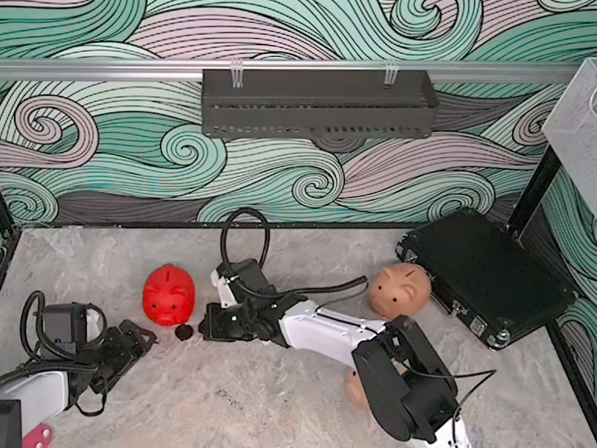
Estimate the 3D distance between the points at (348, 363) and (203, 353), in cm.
38.4
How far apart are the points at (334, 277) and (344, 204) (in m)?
0.201
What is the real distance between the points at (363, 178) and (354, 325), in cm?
57.6
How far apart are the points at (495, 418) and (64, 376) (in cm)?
73.3
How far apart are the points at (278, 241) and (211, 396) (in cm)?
41.1
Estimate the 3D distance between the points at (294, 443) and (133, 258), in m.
0.531
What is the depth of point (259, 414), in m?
0.943
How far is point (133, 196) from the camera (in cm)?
124.3
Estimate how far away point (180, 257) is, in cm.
118.7
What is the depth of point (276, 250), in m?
1.194
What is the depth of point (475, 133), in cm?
109.5
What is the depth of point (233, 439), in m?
0.910
